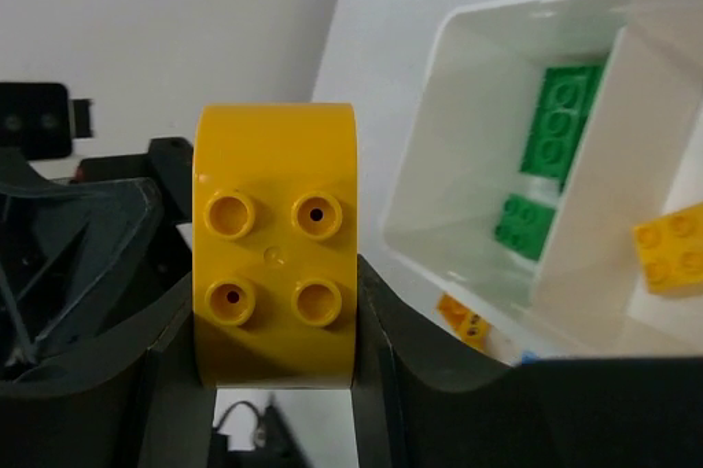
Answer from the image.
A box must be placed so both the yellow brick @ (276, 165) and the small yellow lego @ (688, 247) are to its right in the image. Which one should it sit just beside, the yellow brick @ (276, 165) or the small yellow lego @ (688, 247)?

the yellow brick

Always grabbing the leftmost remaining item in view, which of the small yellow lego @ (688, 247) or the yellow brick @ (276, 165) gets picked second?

the small yellow lego

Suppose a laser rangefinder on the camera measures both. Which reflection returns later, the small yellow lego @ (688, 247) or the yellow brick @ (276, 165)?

the small yellow lego

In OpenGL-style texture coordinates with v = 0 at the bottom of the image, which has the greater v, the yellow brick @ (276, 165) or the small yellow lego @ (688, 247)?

the yellow brick

